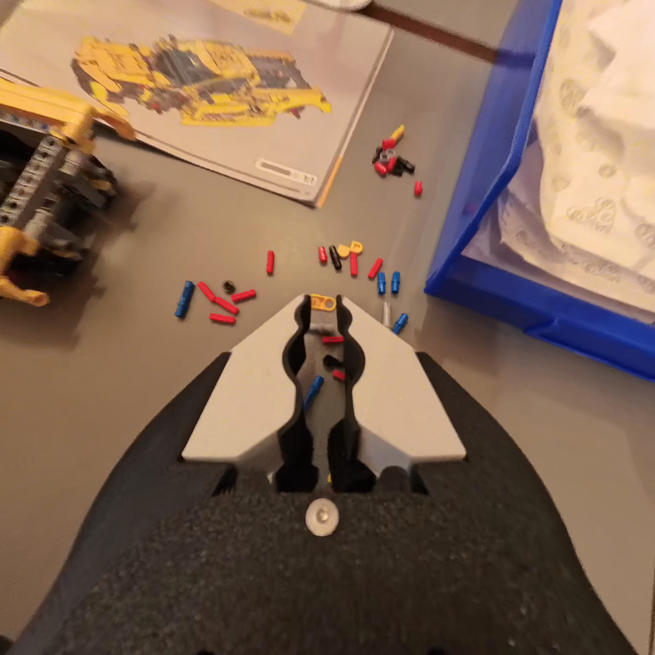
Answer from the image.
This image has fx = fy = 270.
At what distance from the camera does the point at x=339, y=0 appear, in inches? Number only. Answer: 9.5
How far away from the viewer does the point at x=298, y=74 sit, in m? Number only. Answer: 0.223
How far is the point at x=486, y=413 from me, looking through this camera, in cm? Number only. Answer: 7.3
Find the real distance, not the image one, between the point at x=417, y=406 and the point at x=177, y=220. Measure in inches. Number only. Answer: 7.7
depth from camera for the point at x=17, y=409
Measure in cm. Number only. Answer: 15.5
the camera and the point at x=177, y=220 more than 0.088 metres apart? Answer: yes
